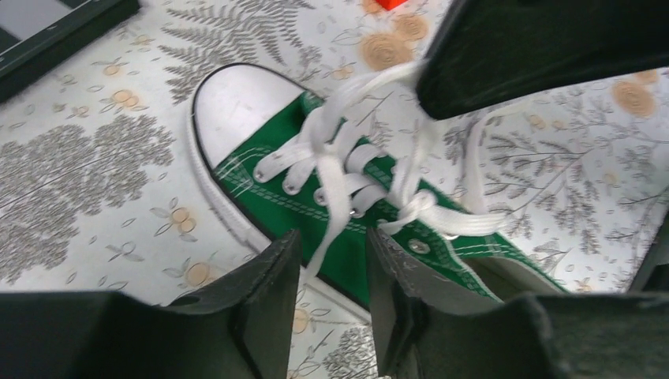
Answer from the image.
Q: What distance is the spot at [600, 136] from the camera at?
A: 27.1 cm
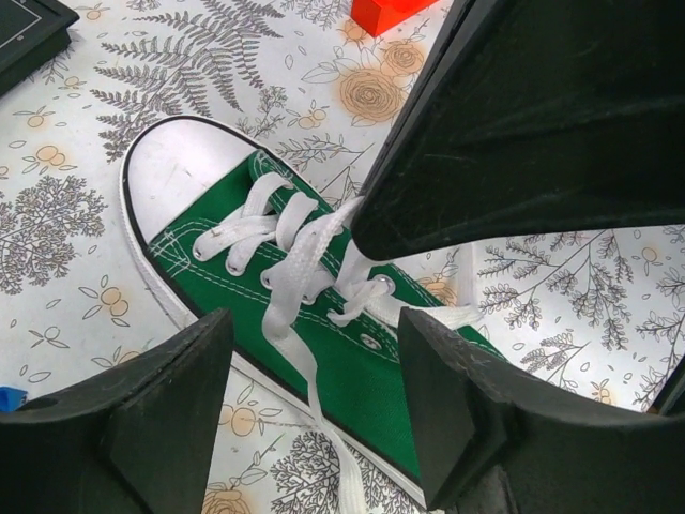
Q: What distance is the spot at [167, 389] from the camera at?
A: 9.0 cm
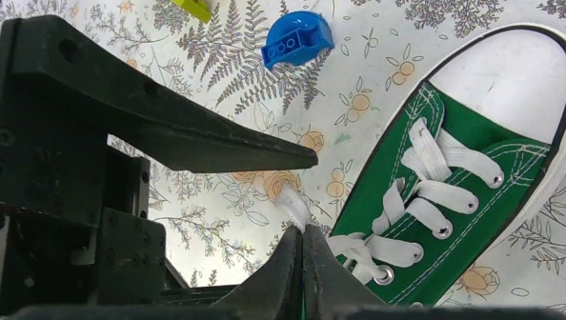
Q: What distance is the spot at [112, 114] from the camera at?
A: 15.1 cm
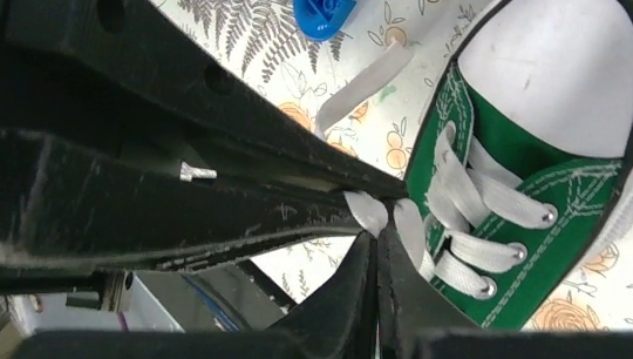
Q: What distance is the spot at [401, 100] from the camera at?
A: 25.3 cm
